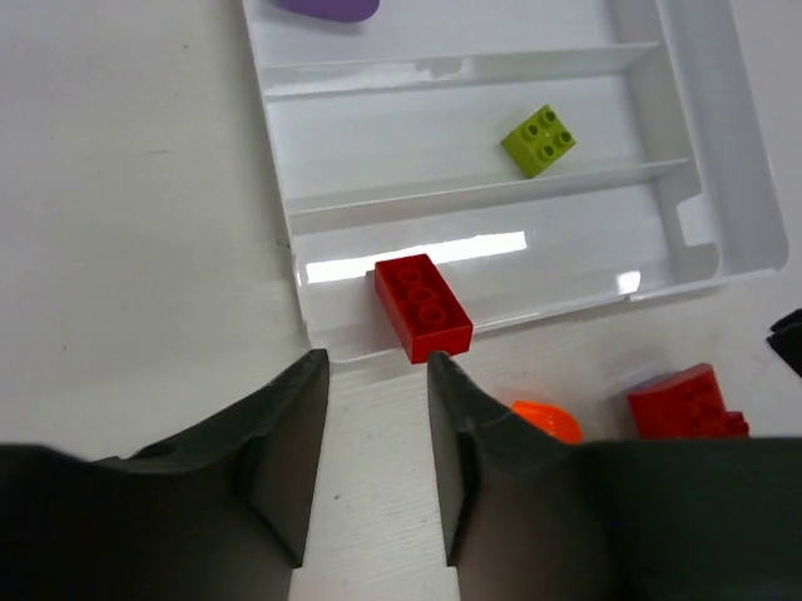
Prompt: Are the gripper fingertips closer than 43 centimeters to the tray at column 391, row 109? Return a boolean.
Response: True

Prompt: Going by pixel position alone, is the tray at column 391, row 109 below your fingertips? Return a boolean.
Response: False.

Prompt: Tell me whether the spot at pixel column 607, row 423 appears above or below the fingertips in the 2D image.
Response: Below.

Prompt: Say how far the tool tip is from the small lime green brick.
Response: Roughly 21.3 centimeters.

